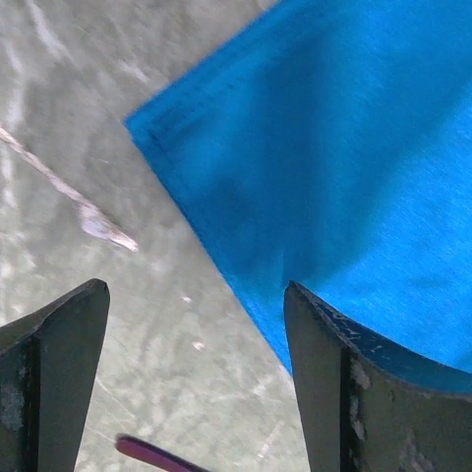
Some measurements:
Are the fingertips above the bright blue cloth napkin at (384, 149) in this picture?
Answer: No
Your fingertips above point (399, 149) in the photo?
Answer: No
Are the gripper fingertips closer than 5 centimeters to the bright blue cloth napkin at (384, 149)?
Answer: No
